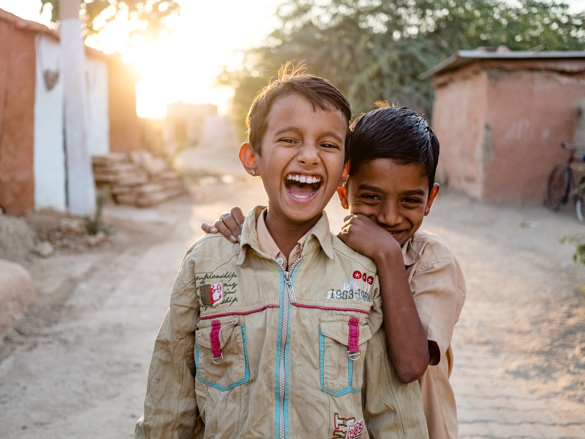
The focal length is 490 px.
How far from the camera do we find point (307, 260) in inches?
58.0

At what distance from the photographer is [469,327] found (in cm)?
401

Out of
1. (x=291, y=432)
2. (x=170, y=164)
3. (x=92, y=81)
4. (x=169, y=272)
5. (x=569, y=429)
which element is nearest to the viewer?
(x=291, y=432)

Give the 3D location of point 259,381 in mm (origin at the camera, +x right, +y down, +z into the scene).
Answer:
(-92, 445, 1347)

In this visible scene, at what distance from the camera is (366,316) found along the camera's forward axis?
1.47 m

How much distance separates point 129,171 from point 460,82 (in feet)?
24.0

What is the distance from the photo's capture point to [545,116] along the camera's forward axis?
9.18 metres

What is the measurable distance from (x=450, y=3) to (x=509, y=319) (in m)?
13.8

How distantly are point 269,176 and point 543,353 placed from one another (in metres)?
2.94

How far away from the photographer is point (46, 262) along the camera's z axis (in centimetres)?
541

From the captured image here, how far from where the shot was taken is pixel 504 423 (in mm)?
2591

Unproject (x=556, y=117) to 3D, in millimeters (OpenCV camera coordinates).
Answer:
(4886, -1893, 9154)

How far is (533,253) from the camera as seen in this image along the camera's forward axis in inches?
247

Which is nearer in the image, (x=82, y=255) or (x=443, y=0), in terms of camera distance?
(x=82, y=255)

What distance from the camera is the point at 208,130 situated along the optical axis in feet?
110

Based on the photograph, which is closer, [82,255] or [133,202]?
[82,255]

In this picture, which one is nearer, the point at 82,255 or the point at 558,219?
the point at 82,255

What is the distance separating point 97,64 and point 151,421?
9.83 meters

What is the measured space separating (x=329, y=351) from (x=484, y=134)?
29.2 feet

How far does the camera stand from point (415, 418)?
1444 mm

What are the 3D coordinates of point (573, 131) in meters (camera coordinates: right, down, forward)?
(5.17, -1.62, 9.11)

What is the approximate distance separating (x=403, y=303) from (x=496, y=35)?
14.8 meters

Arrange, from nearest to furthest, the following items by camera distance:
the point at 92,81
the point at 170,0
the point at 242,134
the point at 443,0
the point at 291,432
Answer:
the point at 291,432, the point at 170,0, the point at 92,81, the point at 443,0, the point at 242,134
